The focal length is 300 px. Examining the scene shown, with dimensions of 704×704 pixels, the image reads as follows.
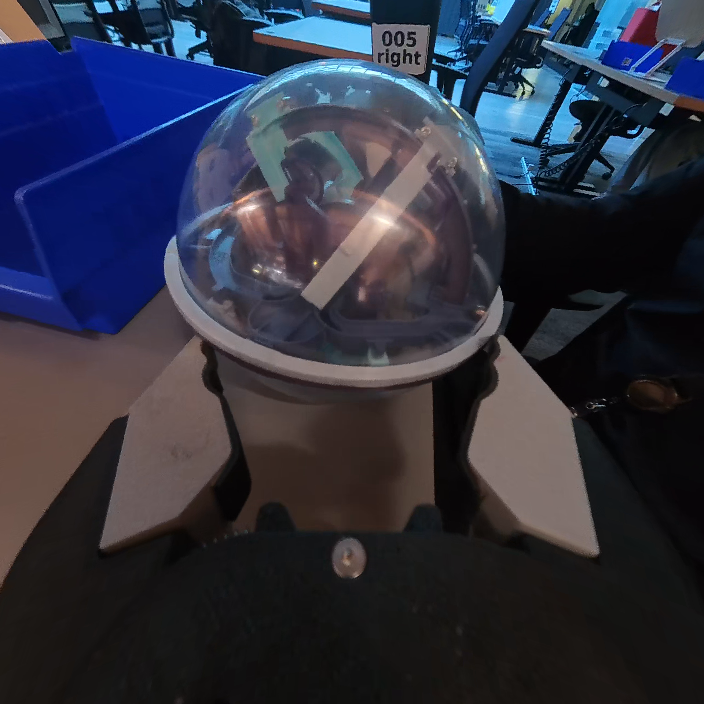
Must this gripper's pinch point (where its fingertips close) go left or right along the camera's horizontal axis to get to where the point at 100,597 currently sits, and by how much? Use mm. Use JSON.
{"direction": "left", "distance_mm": 41}

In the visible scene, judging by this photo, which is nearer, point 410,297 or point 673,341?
point 410,297

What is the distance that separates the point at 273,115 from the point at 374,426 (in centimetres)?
16.1

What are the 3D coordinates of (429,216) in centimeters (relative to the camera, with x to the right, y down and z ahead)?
(2.6, -4.5, 9.7)

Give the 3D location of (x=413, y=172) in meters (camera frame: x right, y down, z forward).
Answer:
(0.020, -0.058, 0.096)

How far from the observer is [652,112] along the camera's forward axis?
4.760ft

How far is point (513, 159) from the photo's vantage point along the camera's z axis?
2.965m

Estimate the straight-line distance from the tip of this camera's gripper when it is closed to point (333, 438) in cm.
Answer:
7.5

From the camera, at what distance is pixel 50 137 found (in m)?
0.299

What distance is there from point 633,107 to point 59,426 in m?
2.534

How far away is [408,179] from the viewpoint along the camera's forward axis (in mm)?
95

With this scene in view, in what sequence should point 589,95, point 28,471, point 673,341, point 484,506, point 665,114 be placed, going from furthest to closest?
point 589,95, point 665,114, point 673,341, point 28,471, point 484,506

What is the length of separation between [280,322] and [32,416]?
0.182 meters

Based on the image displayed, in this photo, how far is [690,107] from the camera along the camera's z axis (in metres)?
1.267

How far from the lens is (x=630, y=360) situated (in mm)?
268

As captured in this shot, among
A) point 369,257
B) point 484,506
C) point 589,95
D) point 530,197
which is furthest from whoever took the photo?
point 589,95

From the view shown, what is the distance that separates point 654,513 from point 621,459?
0.125 ft

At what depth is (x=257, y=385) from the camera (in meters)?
0.198

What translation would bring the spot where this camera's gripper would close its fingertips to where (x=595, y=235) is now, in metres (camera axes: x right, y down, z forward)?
(0.265, -0.112, 0.169)

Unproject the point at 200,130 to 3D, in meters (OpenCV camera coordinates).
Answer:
(-0.115, -0.169, 0.225)

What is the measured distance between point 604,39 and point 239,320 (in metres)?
7.219

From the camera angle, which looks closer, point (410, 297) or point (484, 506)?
point (484, 506)

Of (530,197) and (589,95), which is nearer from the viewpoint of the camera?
(530,197)

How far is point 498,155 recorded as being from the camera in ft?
9.802

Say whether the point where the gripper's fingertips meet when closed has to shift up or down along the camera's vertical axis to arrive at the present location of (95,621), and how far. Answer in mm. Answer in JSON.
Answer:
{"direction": "down", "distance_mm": 57}

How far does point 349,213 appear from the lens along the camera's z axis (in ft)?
0.303
